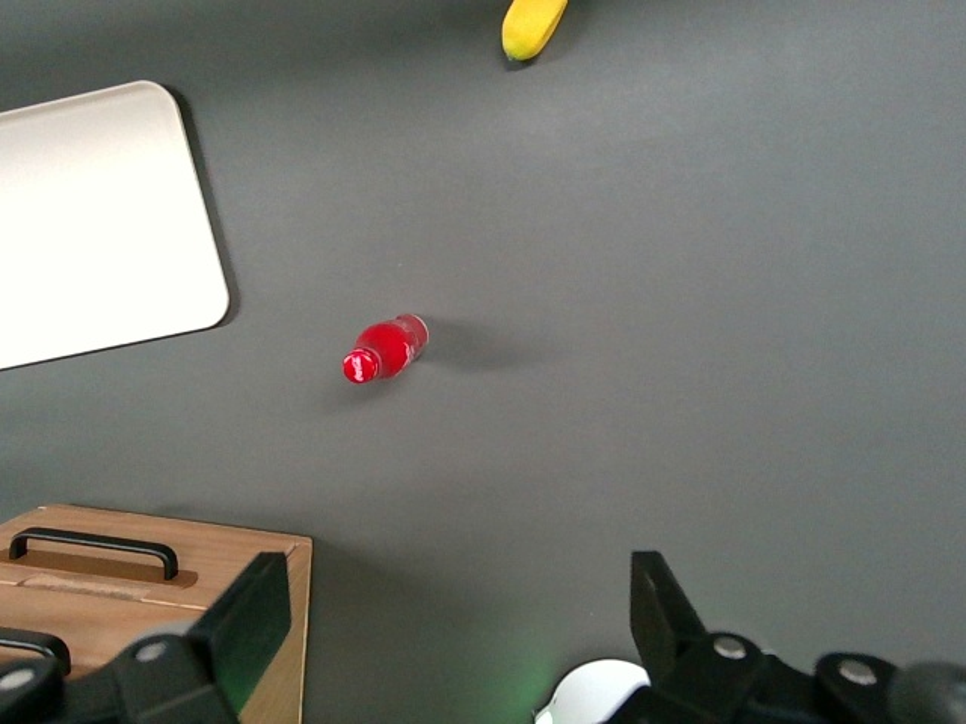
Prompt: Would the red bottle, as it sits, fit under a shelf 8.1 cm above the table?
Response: No

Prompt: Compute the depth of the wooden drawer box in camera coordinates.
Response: 52.3 cm

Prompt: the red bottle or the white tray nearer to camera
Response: The red bottle

